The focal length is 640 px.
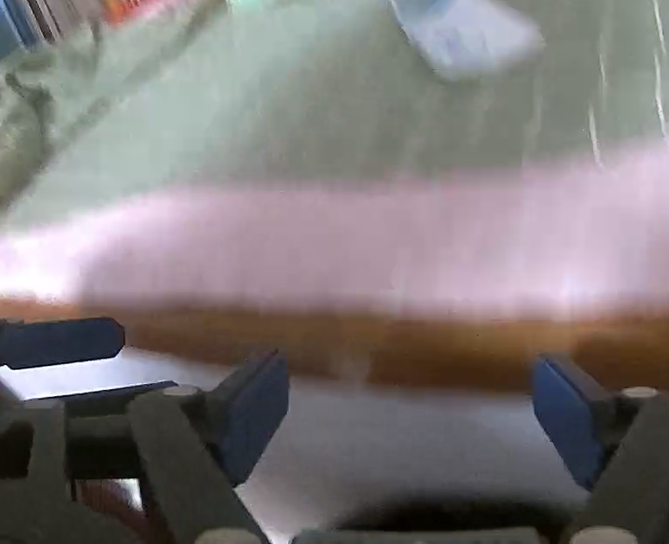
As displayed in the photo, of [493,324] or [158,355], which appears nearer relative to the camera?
[493,324]

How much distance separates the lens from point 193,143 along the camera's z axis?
40.1 centimetres

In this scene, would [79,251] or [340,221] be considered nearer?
[340,221]

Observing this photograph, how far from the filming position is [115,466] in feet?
0.270

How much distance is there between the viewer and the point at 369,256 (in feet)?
0.818

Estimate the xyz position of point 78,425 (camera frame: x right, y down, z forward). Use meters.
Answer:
(-0.037, 0.023, 0.086)

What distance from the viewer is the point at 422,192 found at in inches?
10.30

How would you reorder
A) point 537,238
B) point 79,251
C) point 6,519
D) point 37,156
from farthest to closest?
point 37,156, point 79,251, point 537,238, point 6,519

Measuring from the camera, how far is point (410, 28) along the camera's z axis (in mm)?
376

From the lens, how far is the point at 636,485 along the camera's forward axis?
0.216 feet

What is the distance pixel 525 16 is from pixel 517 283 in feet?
0.665

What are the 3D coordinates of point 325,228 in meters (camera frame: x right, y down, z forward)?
(-0.004, -0.018, 0.275)

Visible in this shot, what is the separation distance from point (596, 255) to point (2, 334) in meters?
0.230

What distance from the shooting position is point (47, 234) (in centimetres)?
40.8

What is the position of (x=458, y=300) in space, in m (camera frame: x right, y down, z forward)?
(0.042, 0.010, 0.214)

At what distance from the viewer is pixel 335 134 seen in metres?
0.326

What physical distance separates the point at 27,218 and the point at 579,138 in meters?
0.392

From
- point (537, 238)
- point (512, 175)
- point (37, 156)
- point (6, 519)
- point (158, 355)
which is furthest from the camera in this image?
point (37, 156)

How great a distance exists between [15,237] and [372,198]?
11.62 inches

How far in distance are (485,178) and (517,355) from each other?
81mm

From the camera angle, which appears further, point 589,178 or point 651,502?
point 589,178

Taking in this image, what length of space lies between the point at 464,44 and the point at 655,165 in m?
0.158

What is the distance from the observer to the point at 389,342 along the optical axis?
8.95 inches
